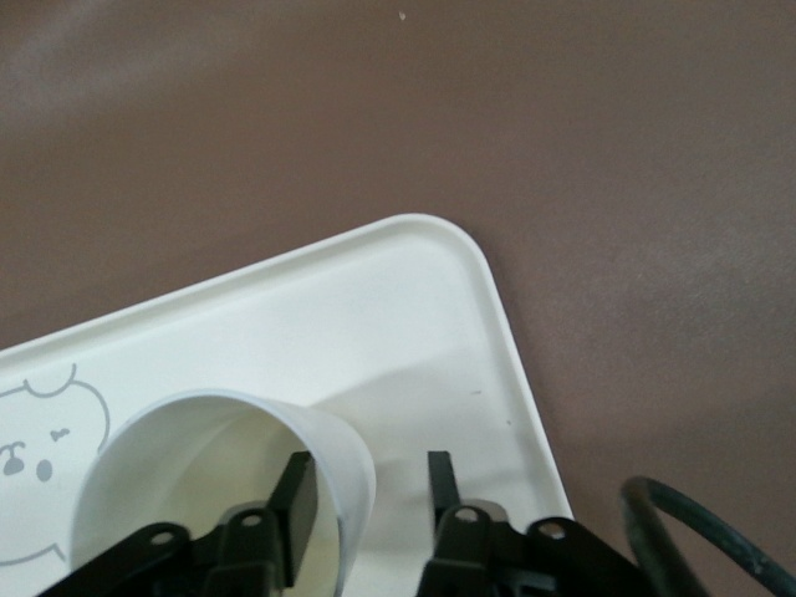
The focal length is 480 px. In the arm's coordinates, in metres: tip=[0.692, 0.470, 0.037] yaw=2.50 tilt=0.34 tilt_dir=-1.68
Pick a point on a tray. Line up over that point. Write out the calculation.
Tray: pixel (373, 299)
Where the gripper would land: (369, 475)
Error right in the picture ≈ -0.005 m
Error up in the picture ≈ 0.067 m
Picture right, in the arm's axes = (cos(yaw), sin(yaw)) = (cos(2.50), sin(2.50)) = (-0.801, 0.598)
Picture up, in the arm's axes = (-sin(yaw), cos(yaw)) = (-0.598, -0.801)
Move = error right × picture right + error up × picture up = -0.005 × (-0.801, 0.598) + 0.067 × (-0.598, -0.801) = (-0.036, -0.057) m
Target = tip + move = (0.692, 0.470) + (-0.036, -0.057) = (0.656, 0.413) m
Length of the move = √((-0.036)² + (-0.057)²) = 0.067 m
Lined up already (within 0.02 m)? 0.067 ≥ 0.02, so no
